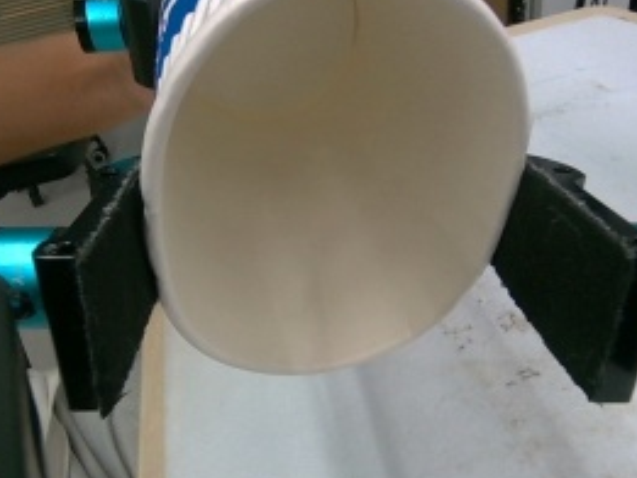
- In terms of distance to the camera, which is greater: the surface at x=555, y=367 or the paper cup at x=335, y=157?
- The surface at x=555, y=367.
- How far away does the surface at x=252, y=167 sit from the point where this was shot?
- 143 mm.
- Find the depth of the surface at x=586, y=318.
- 86 mm.
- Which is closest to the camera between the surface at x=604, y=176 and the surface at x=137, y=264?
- The surface at x=137, y=264.
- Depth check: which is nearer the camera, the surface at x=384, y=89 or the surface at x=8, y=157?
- The surface at x=384, y=89.
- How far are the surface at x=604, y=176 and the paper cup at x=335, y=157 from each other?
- 271 mm.
